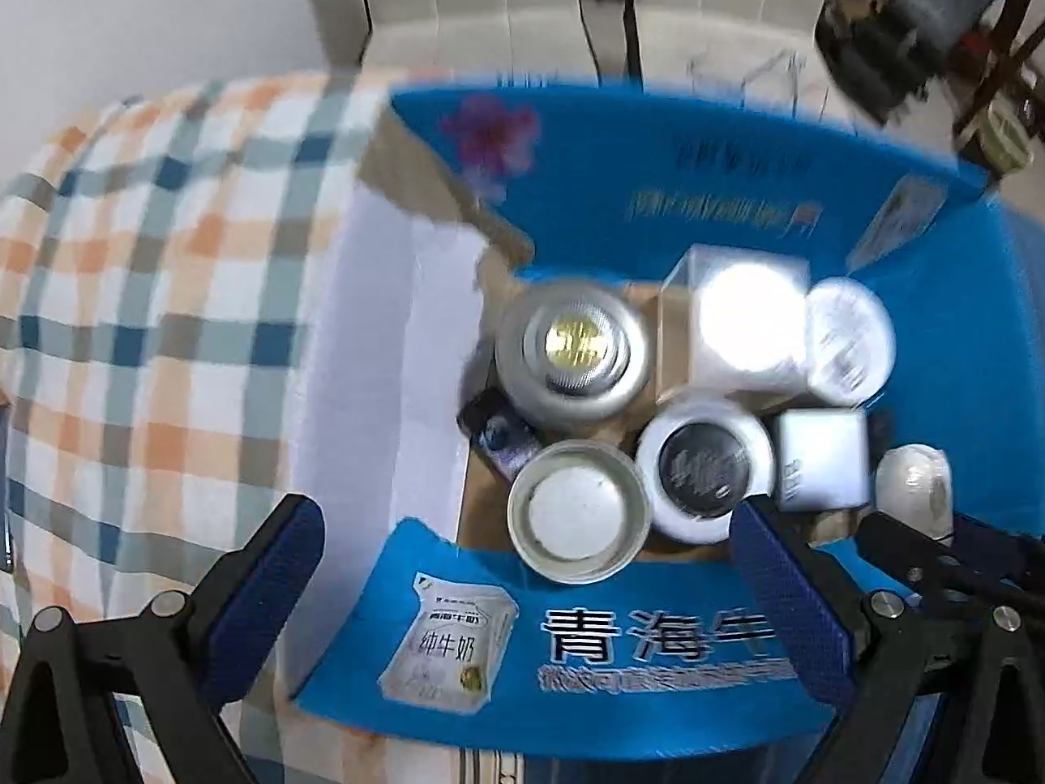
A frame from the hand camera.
1. Ignore everything else; how wide is the silver tin at (571,348)? Answer in a sentence.
The span of the silver tin at (571,348) from edge to edge is 2.6 inches.
2. Give me the depth of the silver tin at (571,348). Answer in a sentence.
The estimated depth of the silver tin at (571,348) from the camera is 8.2 inches.
